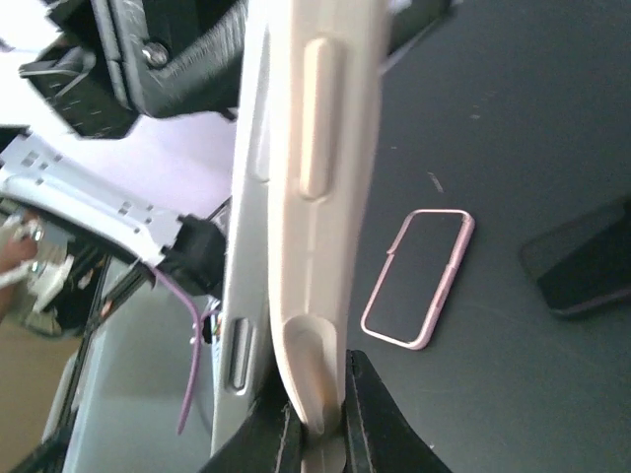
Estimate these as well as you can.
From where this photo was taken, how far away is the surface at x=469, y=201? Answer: about 41.0 cm
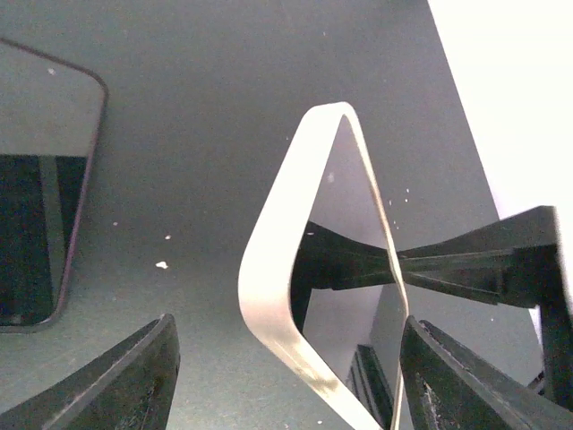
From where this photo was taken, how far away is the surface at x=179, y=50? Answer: about 26.3 cm
